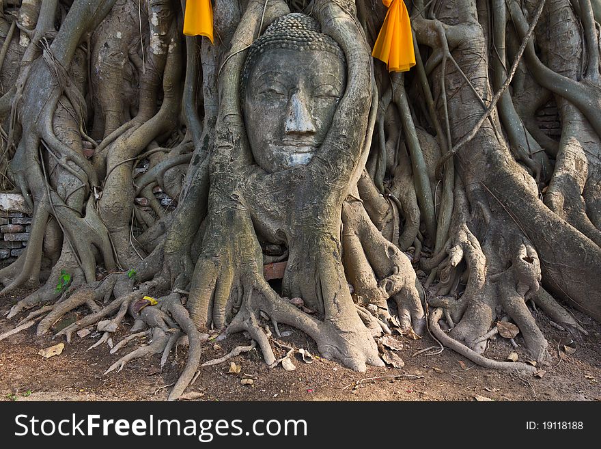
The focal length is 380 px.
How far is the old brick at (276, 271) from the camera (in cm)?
294.3
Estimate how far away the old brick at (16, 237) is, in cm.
383.2
